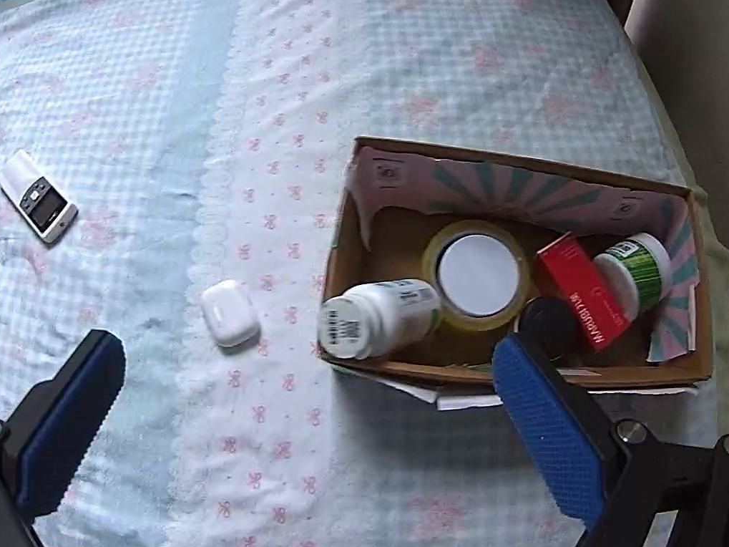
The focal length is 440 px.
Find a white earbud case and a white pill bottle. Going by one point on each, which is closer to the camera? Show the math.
White earbud case: pixel (230, 313), depth ≈ 38.4 cm
White pill bottle: pixel (375, 318), depth ≈ 25.8 cm
Compare the depths: 25.8 < 38.4
Answer: white pill bottle
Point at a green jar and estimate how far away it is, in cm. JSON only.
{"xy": [633, 263], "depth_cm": 28.8}
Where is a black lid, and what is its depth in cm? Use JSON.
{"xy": [548, 321], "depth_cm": 30.6}
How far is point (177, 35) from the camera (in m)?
0.573
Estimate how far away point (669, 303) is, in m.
0.285
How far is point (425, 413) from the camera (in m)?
0.331
